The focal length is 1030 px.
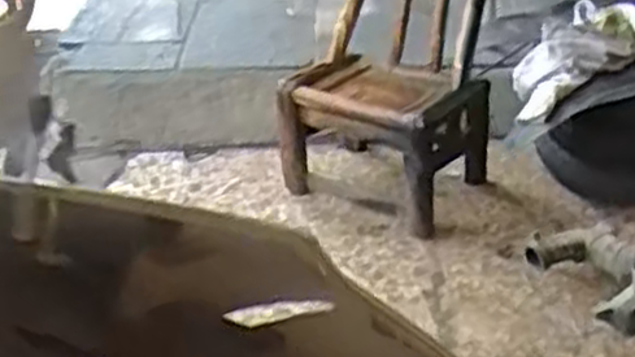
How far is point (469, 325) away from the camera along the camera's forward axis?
1.602m

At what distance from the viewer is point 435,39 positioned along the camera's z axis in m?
1.928

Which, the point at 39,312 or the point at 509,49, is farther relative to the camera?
the point at 509,49

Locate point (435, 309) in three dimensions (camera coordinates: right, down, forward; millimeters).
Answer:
(188, 209, 1639)

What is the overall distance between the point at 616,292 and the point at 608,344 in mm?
107

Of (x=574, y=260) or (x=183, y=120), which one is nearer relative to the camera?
(x=574, y=260)

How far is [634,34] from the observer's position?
5.946ft

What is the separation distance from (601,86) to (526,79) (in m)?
0.141

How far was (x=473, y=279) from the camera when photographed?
1670 millimetres

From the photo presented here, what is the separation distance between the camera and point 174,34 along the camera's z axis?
7.815ft

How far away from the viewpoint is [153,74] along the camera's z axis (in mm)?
2223

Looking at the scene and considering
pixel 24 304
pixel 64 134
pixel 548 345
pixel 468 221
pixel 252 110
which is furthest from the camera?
pixel 252 110

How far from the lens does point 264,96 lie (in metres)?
2.103

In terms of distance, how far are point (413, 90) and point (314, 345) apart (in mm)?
1158

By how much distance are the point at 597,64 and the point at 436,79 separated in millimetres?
301

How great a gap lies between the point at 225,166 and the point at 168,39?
1.603ft

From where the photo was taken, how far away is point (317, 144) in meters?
2.076

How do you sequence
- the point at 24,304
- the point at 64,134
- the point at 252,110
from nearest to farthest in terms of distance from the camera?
the point at 24,304 < the point at 64,134 < the point at 252,110

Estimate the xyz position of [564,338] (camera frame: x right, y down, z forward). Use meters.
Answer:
(0.376, 0.244, 1.559)

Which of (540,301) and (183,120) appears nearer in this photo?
(540,301)

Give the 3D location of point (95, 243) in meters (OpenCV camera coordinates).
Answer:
(-0.148, 0.043, 0.704)

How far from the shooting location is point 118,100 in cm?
218.5

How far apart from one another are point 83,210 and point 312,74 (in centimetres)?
126.7
